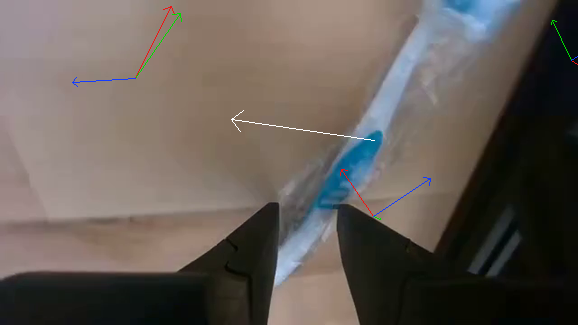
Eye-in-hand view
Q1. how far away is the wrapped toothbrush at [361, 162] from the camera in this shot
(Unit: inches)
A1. 4.3

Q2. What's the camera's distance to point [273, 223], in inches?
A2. 3.5

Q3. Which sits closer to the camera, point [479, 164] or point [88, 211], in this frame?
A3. point [88, 211]

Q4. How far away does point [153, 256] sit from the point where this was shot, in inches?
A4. 4.7

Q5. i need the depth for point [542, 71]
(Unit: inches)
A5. 4.0

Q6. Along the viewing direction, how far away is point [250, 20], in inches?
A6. 3.1

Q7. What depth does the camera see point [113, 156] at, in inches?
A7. 3.6

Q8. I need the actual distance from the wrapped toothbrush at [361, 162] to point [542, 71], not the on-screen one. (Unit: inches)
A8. 2.8

